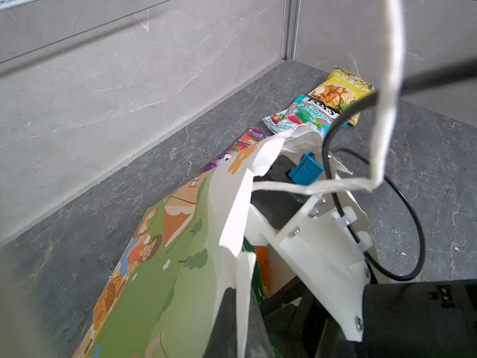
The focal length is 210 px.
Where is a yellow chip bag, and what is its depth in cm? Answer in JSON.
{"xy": [344, 87], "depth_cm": 49.6}
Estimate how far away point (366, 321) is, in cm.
10.9
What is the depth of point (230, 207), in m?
0.115
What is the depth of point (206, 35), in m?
0.502
